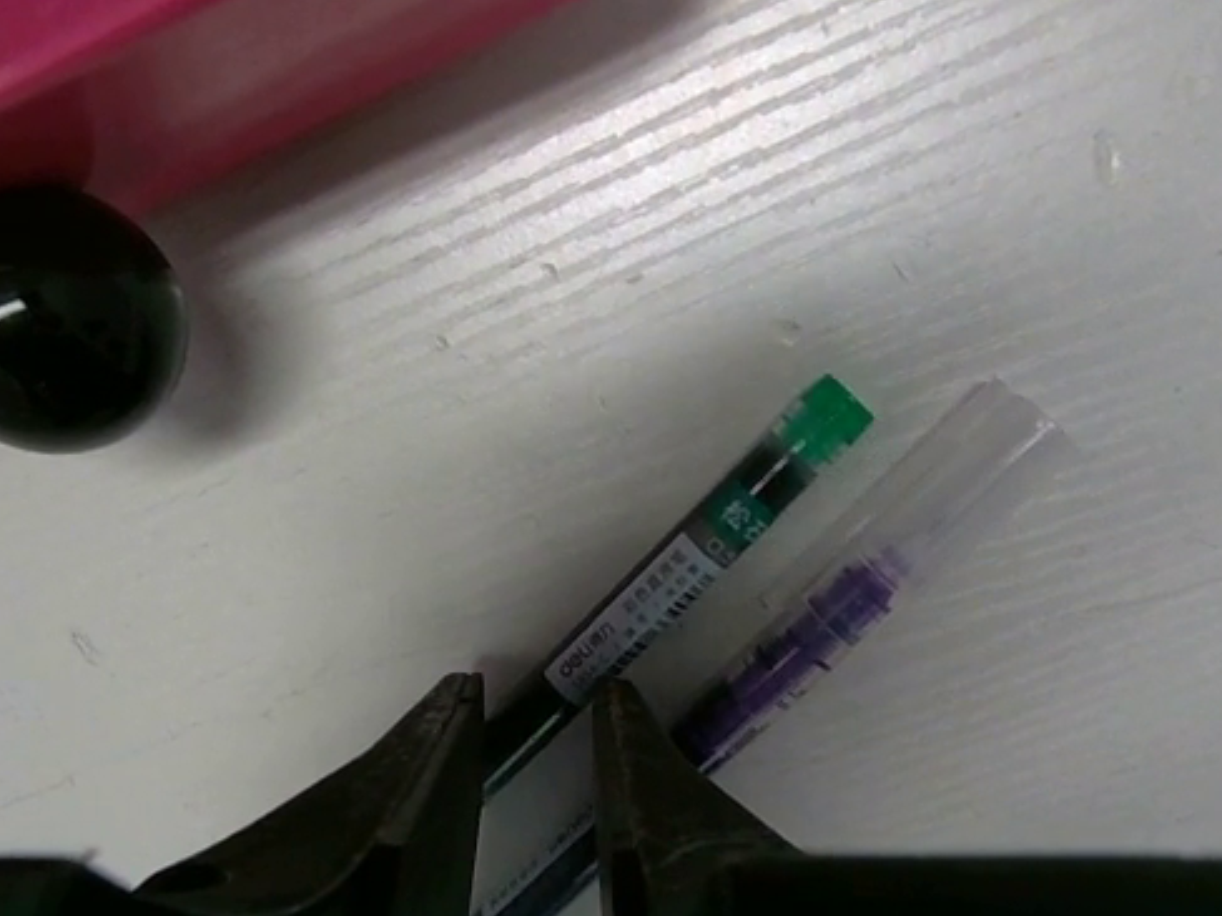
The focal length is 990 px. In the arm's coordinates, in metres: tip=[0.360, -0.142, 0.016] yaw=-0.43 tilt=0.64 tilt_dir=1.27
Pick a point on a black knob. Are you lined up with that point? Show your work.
Black knob: at (36, 302)
Where the gripper would land if it went straight down: (539, 696)
Gap right in the image ≈ -0.050 m
Gap up in the image ≈ 0.058 m
Image right, in the arm's axes = (cos(yaw), sin(yaw)) = (cos(-0.43), sin(-0.43)) = (0.909, -0.417)
Image up, in the arm's axes = (-sin(yaw), cos(yaw)) = (0.417, 0.909)
Move = gap right · image right + gap up · image up = -0.050 · (0.909, -0.417) + 0.058 · (0.417, 0.909) = (-0.021, 0.074) m
Goal = tip + move = (0.360, -0.142) + (-0.021, 0.074) = (0.339, -0.068) m
Length of the move = √((-0.021)² + 0.074²) = 0.077 m
Lined up (within 0.02 m)? 0.077 ≥ 0.02, so no
